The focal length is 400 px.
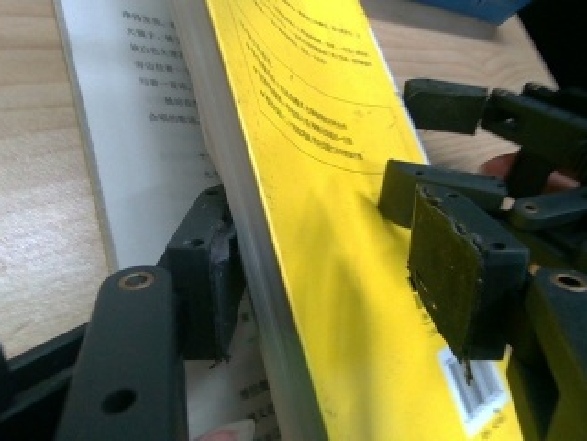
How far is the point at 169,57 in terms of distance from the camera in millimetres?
143

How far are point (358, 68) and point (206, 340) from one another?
0.147 m

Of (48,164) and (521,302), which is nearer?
(521,302)

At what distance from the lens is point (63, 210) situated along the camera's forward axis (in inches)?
4.16

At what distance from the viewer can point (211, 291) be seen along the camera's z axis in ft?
0.255

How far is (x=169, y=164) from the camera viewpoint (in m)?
0.127

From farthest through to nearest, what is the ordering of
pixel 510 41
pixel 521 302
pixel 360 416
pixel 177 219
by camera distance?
pixel 510 41, pixel 177 219, pixel 360 416, pixel 521 302

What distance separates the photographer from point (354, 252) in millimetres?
124

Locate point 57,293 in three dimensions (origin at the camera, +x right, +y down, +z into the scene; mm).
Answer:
(-57, 18, 98)

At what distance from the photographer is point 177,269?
7.8cm

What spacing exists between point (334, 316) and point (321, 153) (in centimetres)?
5.9

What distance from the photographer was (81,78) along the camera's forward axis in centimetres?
11.9

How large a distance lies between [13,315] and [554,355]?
10.8 centimetres

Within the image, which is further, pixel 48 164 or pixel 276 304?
pixel 48 164

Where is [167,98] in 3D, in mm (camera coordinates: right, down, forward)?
(-43, -41, 136)

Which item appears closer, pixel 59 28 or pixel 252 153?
pixel 252 153

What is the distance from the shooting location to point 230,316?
0.280 ft

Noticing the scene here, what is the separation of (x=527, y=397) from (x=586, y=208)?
0.087 metres

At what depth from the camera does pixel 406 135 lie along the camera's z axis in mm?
186

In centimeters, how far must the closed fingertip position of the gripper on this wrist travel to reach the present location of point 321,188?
2.1

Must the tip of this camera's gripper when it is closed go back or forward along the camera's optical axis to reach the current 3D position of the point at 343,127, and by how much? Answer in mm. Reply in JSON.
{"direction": "forward", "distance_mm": 52}

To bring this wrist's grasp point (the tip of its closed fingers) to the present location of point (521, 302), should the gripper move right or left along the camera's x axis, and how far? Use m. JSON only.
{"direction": "right", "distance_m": 0.035}

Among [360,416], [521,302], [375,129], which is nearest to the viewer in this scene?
[521,302]

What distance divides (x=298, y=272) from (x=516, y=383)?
0.052 m

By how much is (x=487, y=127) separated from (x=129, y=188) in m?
0.171

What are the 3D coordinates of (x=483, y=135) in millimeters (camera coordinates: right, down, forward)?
(133, -60, 274)

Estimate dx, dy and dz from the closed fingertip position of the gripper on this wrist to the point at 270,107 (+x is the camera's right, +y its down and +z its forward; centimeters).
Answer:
(-1.5, -3.0, 1.4)
